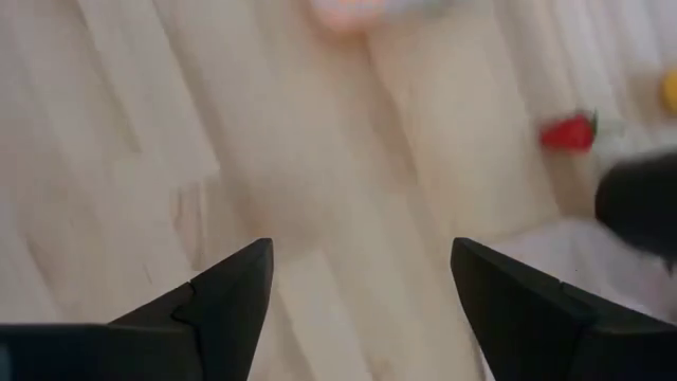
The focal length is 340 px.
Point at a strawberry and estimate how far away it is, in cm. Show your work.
Position in the image: (569, 132)
Opposite edges: (568, 115), (568, 152)
Size in the image = 152 − 115 = 37 px
Real size ≈ 3.0 cm
Distance from the camera = focal length × real size / size in the image = 340 × 3.0 / 37 = 27.6 cm
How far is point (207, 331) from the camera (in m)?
0.060
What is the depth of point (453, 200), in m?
0.281
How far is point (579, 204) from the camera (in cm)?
30.0
